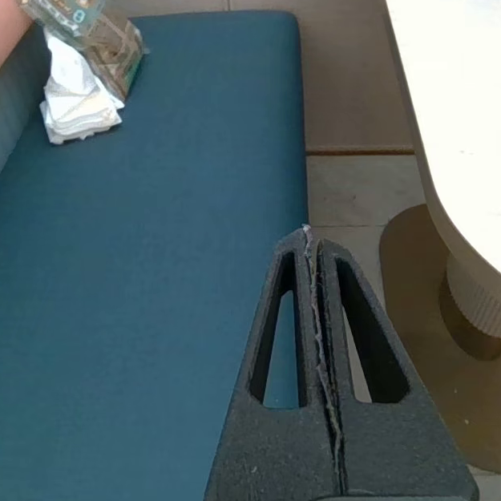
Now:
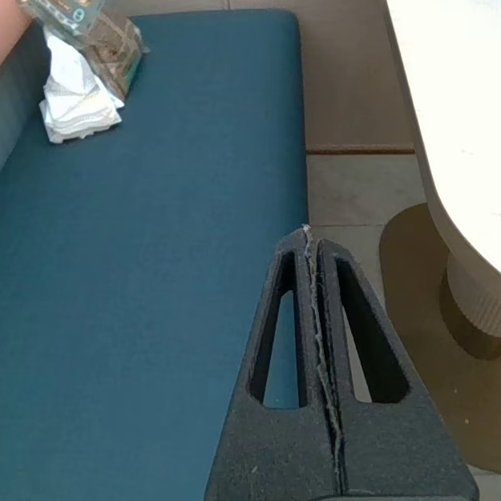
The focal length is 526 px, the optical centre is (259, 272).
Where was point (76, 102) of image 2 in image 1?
[76, 103]
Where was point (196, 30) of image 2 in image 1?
[196, 31]
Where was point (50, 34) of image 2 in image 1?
[50, 35]
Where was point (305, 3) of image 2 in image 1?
[304, 4]
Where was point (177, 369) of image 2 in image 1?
[177, 369]
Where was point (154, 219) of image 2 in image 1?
[154, 219]
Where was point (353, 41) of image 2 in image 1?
[353, 42]
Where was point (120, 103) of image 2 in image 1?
[120, 103]
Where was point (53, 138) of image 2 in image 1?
[53, 139]
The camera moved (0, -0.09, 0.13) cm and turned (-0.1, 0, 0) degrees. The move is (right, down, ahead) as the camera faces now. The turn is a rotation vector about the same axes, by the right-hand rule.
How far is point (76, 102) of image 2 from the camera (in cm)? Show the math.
In image 1: (76, 103)
Lens distortion: small
With the camera's turn undone = (76, 103) rotated by (0.1, 0, 0) degrees = (76, 102)
Disparity in x = 76 − 76 = 0 px, too small to triangulate
Estimated depth ≈ 91.7 cm
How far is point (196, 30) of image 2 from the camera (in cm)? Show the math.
In image 1: (196, 31)
Lens distortion: small
With the camera's turn undone = (196, 31) rotated by (0.1, 0, 0) degrees = (196, 30)
Disparity in x = 196 − 196 = 0 px, too small to triangulate
Estimated depth ≈ 121.3 cm
